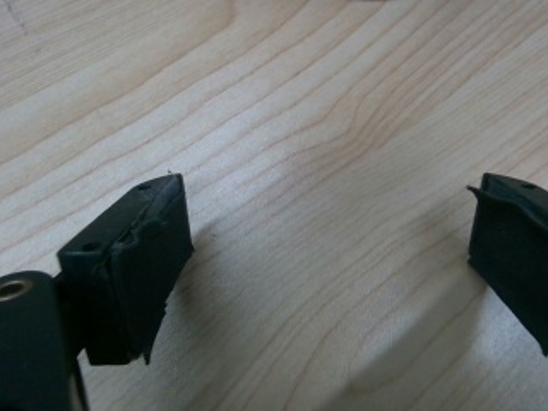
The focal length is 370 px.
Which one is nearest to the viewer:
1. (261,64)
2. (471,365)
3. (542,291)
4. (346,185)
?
(542,291)

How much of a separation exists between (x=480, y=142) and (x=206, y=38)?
4.02 inches

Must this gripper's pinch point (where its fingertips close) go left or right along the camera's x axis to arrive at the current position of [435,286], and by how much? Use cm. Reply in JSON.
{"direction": "right", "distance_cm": 2.9}

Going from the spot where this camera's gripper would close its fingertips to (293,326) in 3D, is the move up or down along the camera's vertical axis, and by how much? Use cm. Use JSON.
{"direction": "down", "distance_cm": 3.6}

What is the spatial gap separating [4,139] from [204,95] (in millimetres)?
64

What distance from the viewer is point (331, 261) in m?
0.102

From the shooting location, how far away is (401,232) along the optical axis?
0.103m

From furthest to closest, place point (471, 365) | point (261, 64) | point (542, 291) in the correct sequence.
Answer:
point (261, 64), point (471, 365), point (542, 291)

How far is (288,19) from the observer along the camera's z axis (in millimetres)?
139

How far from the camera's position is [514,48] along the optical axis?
127 millimetres

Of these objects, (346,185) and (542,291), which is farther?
(346,185)

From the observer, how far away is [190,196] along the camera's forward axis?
113 mm

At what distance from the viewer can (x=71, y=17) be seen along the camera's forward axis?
14.6 cm

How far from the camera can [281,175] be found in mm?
113

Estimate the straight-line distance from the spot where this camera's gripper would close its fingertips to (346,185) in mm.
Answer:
8

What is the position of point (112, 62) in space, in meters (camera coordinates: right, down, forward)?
(-0.057, -0.050, 0.136)

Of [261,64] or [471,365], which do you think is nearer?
[471,365]

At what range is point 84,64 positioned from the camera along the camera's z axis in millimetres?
136

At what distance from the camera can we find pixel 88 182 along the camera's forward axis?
117 mm

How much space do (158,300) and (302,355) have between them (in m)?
0.038

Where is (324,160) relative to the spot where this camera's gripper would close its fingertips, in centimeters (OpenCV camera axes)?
(0.1, -0.9, 0.7)

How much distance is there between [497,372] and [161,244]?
0.086m

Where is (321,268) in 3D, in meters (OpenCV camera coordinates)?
(0.013, 0.017, 0.101)

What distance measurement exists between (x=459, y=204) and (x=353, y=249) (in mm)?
35

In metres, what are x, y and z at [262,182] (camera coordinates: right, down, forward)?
(-0.003, -0.007, 0.113)

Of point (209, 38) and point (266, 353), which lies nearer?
point (266, 353)

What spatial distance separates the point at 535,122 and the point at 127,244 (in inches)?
4.93
